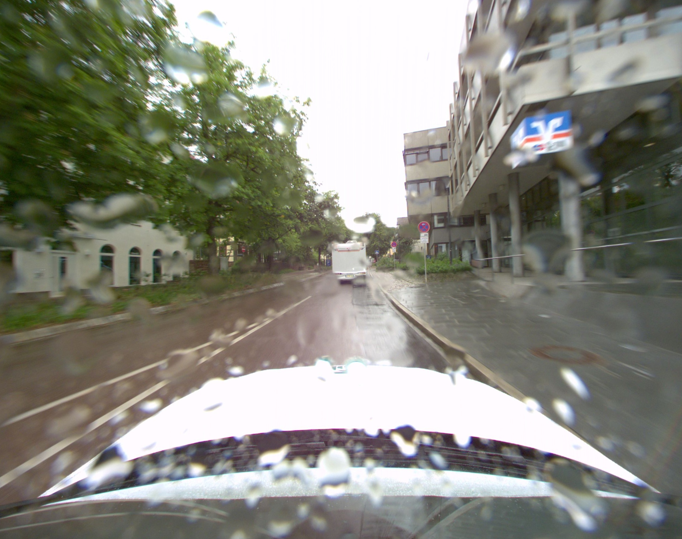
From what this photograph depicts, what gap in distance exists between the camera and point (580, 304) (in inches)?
224

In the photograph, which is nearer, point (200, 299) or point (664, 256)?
point (200, 299)

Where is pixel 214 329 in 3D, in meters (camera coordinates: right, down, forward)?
(-2.80, 1.31, 6.11)

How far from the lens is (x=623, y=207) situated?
897 cm

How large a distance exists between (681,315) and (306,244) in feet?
120

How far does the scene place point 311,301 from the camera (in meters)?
10.0

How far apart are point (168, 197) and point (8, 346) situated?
758 cm

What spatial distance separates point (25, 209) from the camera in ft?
23.8

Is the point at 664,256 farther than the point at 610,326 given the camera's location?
Yes

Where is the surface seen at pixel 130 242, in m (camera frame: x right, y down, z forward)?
(-13.14, -1.67, 17.06)

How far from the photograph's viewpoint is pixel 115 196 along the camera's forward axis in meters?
8.82

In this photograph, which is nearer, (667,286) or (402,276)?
(667,286)

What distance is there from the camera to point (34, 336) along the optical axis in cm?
615

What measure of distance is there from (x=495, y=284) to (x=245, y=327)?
828 centimetres

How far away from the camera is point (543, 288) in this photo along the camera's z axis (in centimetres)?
710

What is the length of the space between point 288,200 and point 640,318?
44.2 feet

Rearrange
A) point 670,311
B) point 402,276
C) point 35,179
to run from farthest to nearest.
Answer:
point 402,276, point 35,179, point 670,311

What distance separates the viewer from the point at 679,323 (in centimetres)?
389

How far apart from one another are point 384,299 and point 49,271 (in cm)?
1568

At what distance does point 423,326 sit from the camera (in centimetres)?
600

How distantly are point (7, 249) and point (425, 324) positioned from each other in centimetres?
1190

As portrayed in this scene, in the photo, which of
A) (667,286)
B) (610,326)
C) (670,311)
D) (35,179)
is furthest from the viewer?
(35,179)

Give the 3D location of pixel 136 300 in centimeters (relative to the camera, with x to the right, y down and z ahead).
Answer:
(-675, 99, 907)
